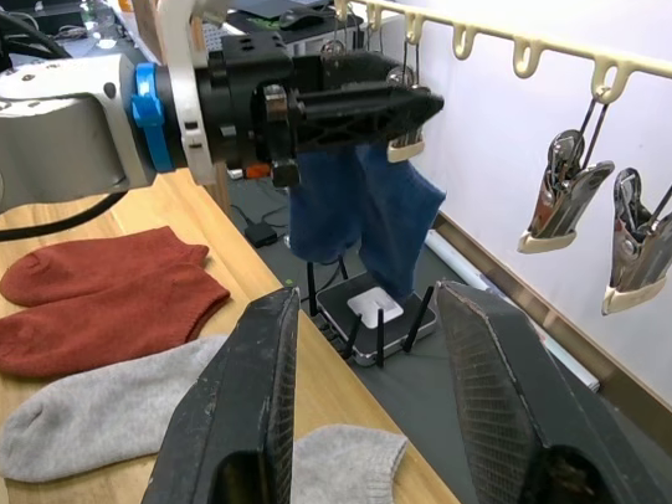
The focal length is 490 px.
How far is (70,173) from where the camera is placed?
21.1cm

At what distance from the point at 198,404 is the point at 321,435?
0.969ft

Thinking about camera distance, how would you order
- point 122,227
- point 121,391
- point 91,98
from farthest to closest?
point 122,227
point 121,391
point 91,98

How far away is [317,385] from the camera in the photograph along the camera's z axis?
377mm

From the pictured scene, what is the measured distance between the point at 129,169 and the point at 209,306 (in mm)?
216

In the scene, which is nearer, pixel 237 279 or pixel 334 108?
pixel 334 108

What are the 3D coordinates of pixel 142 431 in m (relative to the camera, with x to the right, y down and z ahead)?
(-0.136, 0.127, 0.339)

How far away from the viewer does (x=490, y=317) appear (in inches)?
3.03

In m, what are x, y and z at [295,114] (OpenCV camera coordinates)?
(-0.018, -0.061, 0.216)

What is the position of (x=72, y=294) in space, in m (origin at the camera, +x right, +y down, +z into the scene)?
(-0.238, 0.039, 0.433)

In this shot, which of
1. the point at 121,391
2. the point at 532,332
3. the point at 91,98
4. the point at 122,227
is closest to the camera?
the point at 532,332

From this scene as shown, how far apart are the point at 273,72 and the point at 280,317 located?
0.16 meters

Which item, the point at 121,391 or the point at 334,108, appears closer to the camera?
the point at 334,108

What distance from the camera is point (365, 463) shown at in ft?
1.07

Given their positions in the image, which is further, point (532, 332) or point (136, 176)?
point (136, 176)

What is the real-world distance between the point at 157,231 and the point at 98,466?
0.803 ft

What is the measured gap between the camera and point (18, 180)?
207mm

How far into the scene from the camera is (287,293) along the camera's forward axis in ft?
0.31

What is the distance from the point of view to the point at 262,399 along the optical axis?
0.07 meters

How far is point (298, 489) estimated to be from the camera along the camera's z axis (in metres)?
0.31

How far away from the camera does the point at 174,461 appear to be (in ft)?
0.20

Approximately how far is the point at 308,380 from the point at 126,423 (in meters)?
0.14

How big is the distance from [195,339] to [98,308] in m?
0.10
